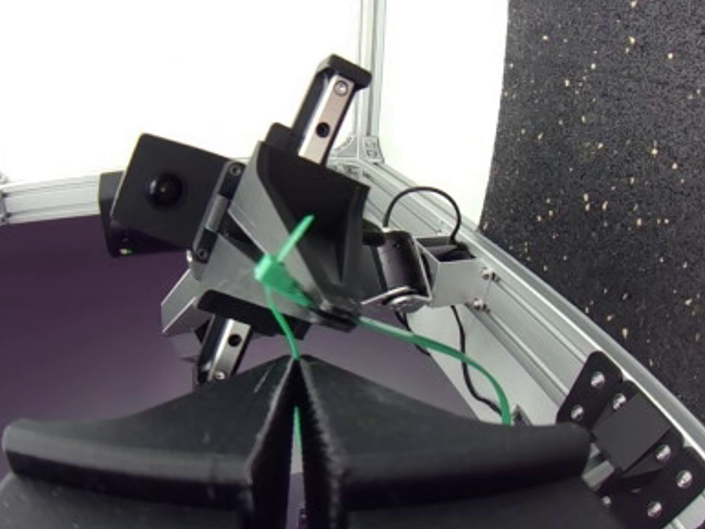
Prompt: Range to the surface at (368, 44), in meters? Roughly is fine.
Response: 0.68 m

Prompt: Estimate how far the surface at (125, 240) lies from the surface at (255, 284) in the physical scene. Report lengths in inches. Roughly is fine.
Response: 6 in

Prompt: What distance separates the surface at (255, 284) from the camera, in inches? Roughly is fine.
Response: 5 in

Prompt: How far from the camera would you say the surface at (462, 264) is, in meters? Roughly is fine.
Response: 0.44 m

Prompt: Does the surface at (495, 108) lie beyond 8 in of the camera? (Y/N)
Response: Y

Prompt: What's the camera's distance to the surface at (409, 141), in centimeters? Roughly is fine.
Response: 65 cm

